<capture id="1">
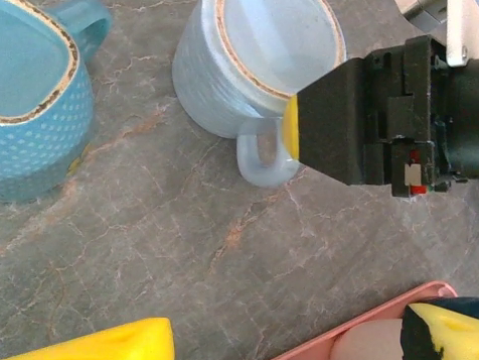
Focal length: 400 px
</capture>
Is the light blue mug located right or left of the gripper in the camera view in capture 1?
Left

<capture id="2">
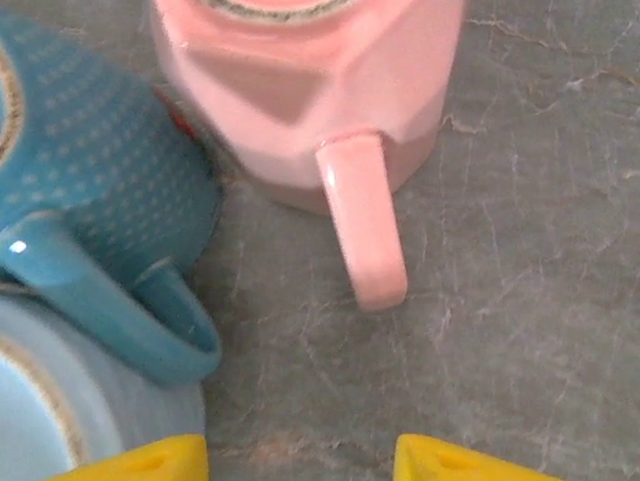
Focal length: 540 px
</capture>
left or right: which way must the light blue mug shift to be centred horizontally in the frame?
Right

